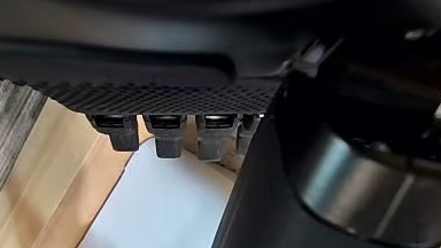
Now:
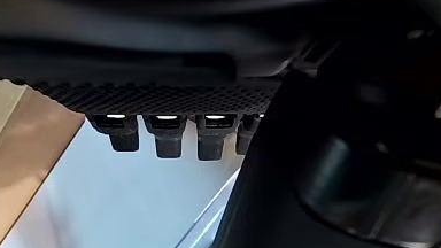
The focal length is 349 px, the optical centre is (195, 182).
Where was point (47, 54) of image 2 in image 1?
on the gripper
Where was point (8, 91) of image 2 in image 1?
[69, 144]
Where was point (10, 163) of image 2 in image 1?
[73, 205]
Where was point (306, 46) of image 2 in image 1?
on the gripper
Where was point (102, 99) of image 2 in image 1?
on the gripper
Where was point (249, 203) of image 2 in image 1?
on the gripper
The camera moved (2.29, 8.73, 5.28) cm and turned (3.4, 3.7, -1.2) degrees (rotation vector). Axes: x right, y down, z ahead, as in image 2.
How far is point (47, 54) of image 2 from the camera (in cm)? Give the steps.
Match in image 1: it moves with the camera, so can't triangulate
Depth by eye ≈ 5.3 cm
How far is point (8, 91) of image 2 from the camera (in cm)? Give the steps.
Match in image 1: (69, 144)
Lens distortion: small
With the camera's turn undone = (69, 144) rotated by (-3.4, -3.7, 1.2) degrees = (44, 161)
Disparity in y = 161 - 91 = 70 px
Pixels from centre = 161 - 182 = -21 px
Depth = (focal length · move down - pixels from centre · move ahead) / disparity = (349 · 8.73 - (-21) · 5.28) / 70 = (3046.77 - (-110.88)) / 70 = 3157.65 / 70 = 45.1 cm
